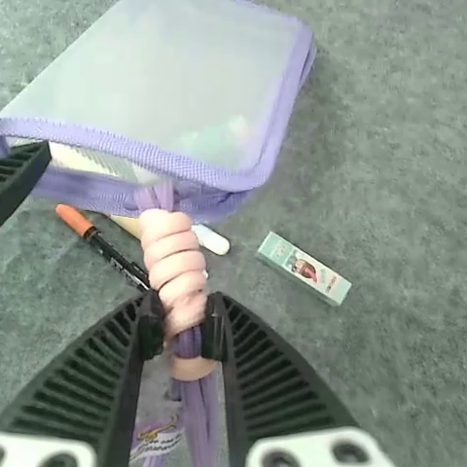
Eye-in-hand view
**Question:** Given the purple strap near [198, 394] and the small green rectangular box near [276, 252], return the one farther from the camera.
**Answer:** The small green rectangular box

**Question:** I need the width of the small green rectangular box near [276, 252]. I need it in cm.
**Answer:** 1.8 cm

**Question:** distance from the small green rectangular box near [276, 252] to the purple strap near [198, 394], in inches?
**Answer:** 5.7 in

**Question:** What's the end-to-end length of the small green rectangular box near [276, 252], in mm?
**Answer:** 59 mm

